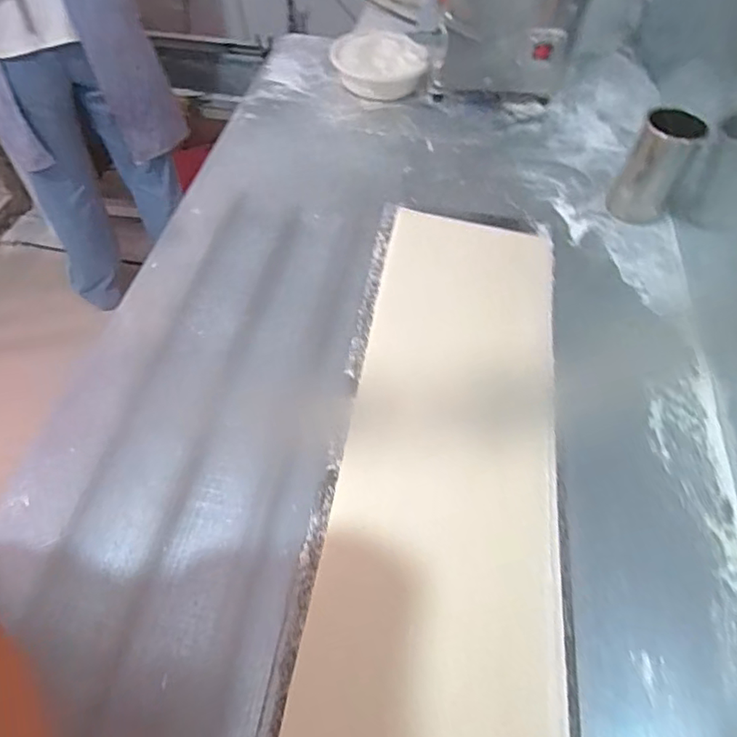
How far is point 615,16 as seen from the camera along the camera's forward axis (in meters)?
1.261

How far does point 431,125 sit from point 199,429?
77.0 cm

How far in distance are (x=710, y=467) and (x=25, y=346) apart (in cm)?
193.8

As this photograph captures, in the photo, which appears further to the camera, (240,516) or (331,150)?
(331,150)

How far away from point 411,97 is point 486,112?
0.513ft

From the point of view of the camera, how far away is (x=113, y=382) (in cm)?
68.0

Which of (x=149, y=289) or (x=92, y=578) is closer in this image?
(x=92, y=578)

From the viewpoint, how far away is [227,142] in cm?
100.7

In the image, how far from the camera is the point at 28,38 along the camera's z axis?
1.105m

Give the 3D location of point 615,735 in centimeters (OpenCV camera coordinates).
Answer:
(22.4, 33.2, 49.4)

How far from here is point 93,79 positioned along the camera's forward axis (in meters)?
1.220

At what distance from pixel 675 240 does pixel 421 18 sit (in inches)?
33.92

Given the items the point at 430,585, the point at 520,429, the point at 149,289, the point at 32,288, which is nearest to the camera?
the point at 430,585

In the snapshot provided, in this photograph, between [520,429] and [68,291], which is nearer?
[520,429]

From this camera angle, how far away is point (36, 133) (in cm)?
129.6

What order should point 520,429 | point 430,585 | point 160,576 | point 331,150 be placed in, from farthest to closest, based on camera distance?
point 331,150 → point 520,429 → point 160,576 → point 430,585

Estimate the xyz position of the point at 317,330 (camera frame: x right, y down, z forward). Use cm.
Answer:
(-6.9, -5.1, 73.3)

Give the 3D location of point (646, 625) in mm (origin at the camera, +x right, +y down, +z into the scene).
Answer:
(279, 257, 547)

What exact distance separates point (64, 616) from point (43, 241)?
6.050ft

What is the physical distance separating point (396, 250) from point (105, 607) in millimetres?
555

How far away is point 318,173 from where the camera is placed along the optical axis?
972 millimetres

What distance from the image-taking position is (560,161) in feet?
3.335

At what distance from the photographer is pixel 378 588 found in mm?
507
